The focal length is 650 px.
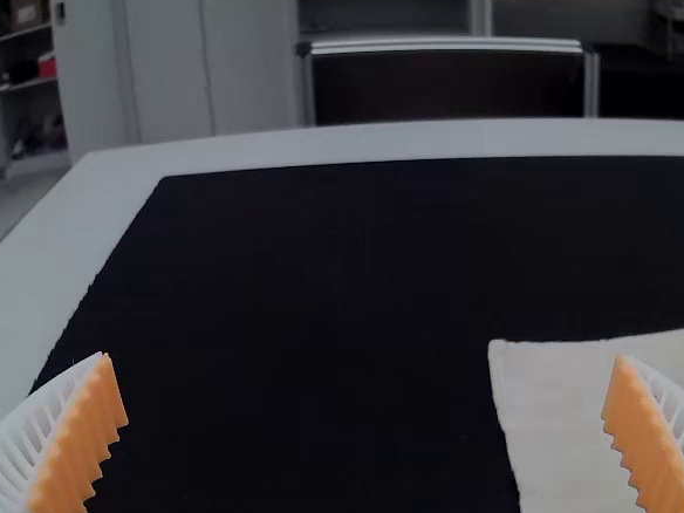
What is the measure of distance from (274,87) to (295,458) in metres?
3.295

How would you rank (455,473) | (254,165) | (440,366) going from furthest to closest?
1. (254,165)
2. (440,366)
3. (455,473)

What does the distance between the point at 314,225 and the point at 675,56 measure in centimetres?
388.1

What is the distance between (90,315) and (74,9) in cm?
311.7

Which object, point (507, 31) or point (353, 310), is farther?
point (507, 31)

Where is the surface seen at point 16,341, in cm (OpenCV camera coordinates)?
(-25.9, 6.6, 44.4)

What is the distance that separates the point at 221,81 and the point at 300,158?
2847 mm

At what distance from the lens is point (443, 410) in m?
0.409

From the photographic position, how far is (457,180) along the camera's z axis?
797 mm

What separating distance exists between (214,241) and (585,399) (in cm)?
37.0

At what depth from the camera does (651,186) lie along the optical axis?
85.3cm

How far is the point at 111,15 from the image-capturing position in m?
3.274

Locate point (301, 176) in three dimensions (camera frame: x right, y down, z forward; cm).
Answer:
(-4.9, -9.7, 77.8)

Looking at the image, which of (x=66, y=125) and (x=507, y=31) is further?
(x=507, y=31)

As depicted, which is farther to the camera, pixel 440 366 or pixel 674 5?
pixel 674 5

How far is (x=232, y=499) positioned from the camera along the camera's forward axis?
334 millimetres

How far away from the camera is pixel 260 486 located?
1.130 ft

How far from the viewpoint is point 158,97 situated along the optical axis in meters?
3.561

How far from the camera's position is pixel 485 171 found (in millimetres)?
831

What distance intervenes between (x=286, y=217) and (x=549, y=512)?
43.0cm

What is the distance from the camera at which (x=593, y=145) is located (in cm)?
100.6

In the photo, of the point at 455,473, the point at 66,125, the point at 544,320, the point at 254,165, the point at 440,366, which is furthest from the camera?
the point at 66,125

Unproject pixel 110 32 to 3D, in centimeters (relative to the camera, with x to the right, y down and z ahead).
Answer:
(-136.6, -131.1, 332.0)
